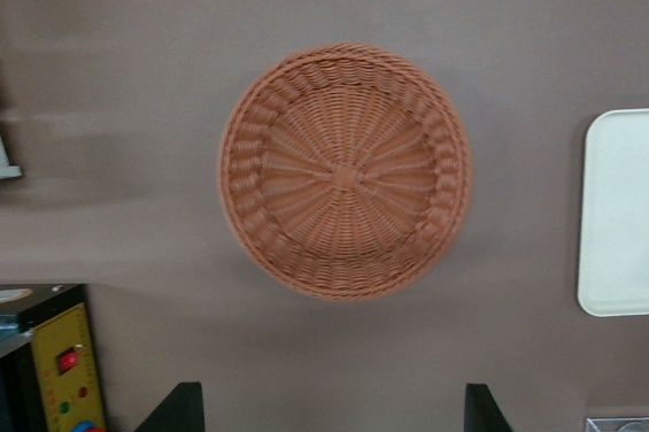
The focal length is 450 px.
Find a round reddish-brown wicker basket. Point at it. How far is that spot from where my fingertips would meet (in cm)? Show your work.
Where the fingertips would meet: pixel (337, 390), depth ≈ 16.3 cm
Round reddish-brown wicker basket: pixel (346, 163), depth ≈ 55.1 cm
Forward = object depth - fingertip depth = 55.1 - 16.3 = 38.8 cm
Right of the fingertips ≈ -1.8 cm
Down from the fingertips ≈ -15.6 cm
Straight-line distance = √(forward² + right² + down²) = √(38.8² + (-1.8)² + (-15.6)²) = 41.9 cm
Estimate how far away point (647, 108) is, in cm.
54.3
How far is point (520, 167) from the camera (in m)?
0.56
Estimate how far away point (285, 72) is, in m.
0.49
